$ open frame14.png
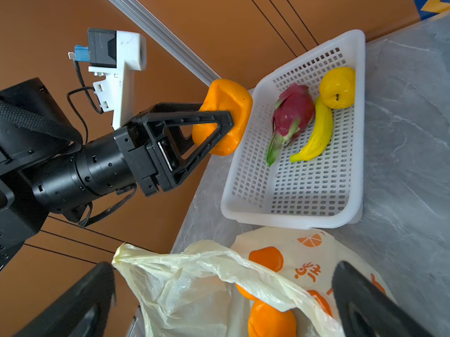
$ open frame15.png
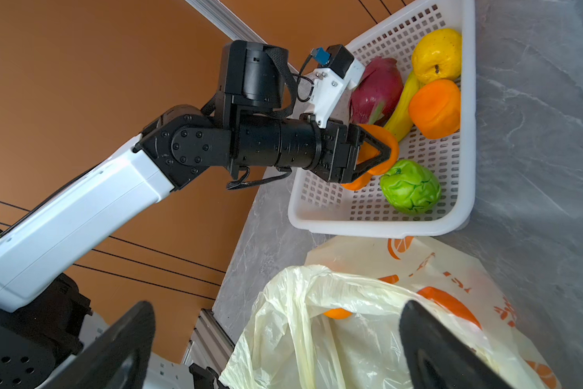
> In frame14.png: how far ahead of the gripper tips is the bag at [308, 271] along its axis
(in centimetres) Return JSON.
{"result_cm": 10.2}
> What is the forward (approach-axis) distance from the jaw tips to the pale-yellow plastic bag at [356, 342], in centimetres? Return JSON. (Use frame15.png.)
{"result_cm": 15.9}
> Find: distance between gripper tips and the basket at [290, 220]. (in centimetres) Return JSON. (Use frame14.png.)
{"result_cm": 24.9}
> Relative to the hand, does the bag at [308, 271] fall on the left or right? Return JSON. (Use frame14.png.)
{"result": "right"}
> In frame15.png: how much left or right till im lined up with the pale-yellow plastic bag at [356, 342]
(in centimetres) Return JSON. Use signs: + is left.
{"left_cm": -11.5}
